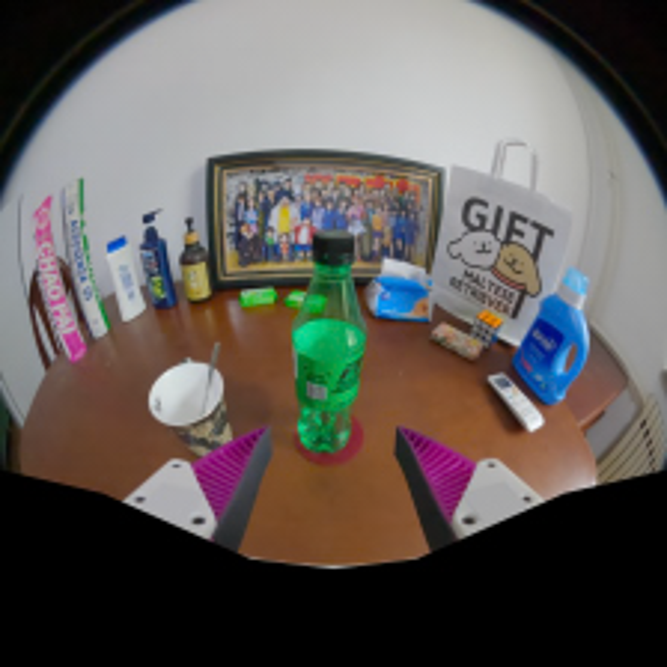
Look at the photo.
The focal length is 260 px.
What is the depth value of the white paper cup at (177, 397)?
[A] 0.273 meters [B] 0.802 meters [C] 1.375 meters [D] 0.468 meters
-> [A] 0.273 meters
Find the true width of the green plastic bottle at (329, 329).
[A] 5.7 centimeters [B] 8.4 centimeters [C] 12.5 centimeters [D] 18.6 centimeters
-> [A] 5.7 centimeters
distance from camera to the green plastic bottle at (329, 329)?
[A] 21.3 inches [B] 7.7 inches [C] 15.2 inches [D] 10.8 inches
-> [B] 7.7 inches
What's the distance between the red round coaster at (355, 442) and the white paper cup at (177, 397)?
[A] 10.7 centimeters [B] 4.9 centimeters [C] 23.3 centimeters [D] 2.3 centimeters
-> [C] 23.3 centimeters
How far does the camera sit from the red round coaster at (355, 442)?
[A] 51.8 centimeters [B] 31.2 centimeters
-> [B] 31.2 centimeters
